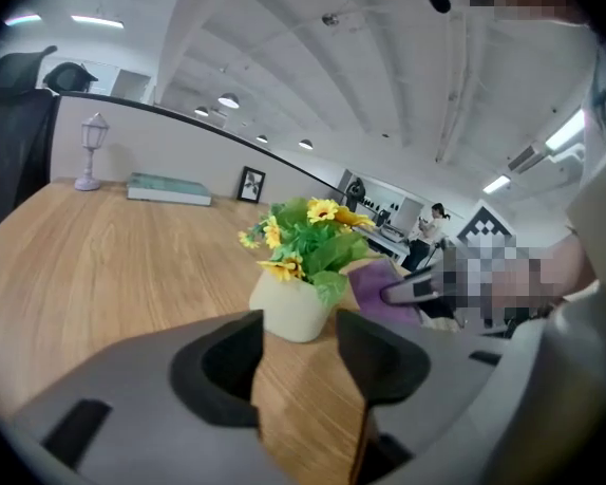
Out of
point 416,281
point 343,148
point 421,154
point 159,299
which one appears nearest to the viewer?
point 159,299

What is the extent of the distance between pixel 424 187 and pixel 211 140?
19.292ft

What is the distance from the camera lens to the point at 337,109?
12.122 ft

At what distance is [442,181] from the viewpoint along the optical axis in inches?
151.73

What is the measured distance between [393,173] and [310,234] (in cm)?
589.3

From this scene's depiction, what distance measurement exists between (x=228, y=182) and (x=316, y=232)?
60.2cm

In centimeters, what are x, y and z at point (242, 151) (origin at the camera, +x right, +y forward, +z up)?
(-25.4, 58.0, 37.8)

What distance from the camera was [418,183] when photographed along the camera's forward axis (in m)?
4.315

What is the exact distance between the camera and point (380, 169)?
4831 mm

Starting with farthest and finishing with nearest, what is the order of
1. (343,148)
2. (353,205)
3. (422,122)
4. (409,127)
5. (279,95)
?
(343,148), (279,95), (409,127), (422,122), (353,205)

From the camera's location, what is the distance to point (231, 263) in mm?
260

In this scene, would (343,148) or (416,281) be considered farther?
(343,148)

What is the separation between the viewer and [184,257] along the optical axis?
21.7 centimetres

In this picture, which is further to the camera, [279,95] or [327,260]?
[279,95]

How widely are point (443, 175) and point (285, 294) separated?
6122 millimetres

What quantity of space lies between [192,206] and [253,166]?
0.371 metres

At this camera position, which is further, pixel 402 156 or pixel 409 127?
pixel 402 156

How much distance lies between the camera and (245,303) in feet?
0.649

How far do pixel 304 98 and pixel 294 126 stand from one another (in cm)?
171.4

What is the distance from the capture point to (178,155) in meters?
0.414

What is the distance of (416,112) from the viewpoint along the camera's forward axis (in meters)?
2.492

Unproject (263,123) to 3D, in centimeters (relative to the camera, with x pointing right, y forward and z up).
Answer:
(-149.9, 500.2, 450.2)

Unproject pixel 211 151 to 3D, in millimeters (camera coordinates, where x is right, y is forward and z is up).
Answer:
(-343, 492, 337)
